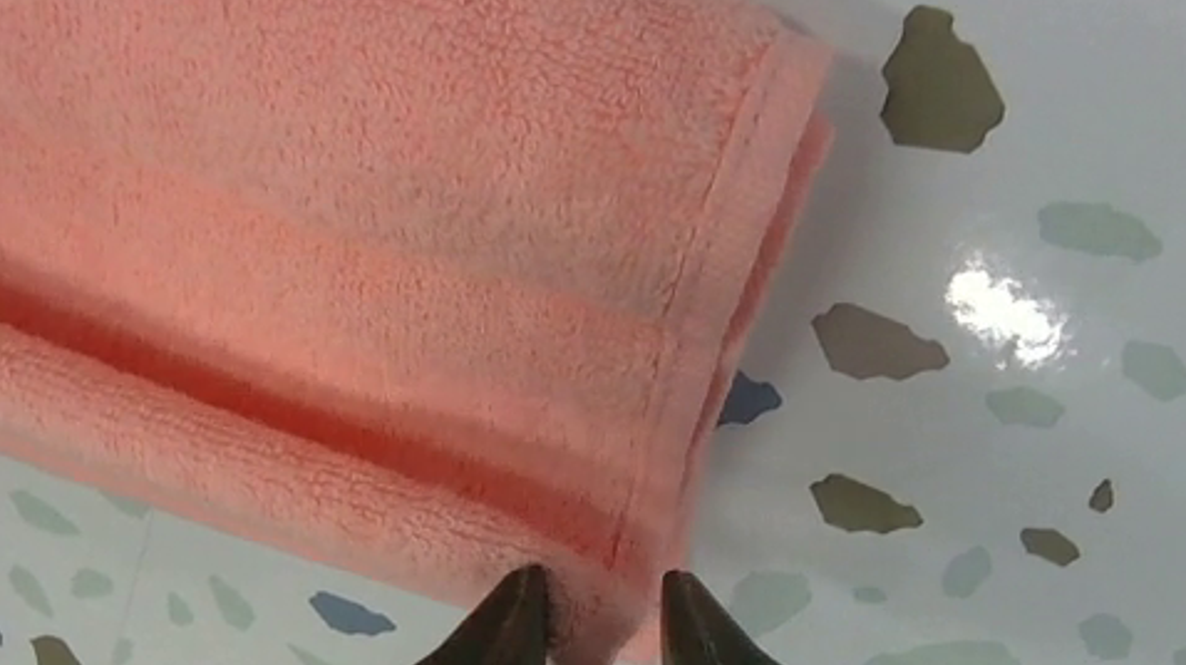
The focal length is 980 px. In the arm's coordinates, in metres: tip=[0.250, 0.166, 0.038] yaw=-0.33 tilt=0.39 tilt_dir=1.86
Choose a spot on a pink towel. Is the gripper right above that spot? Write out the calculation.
Pink towel: pixel (328, 214)
Spot straight below the gripper: (603, 587)
Offset right in the picture ≈ -0.041 m
Offset up in the picture ≈ 0.054 m
Picture right, in the arm's axes = (cos(yaw), sin(yaw)) = (cos(-0.33), sin(-0.33)) = (0.946, -0.324)
Picture up, in the arm's axes = (-sin(yaw), cos(yaw)) = (0.324, 0.946)
Move = offset right × picture right + offset up × picture up = -0.041 × (0.946, -0.324) + 0.054 × (0.324, 0.946) = (-0.021, 0.064) m
Target = tip + move = (0.250, 0.166) + (-0.021, 0.064) = (0.229, 0.230) m
Distance to move = √((-0.021)² + 0.064²) = 0.067 m
Lined up (within 0.02 m)? 0.067 ≥ 0.02, so no
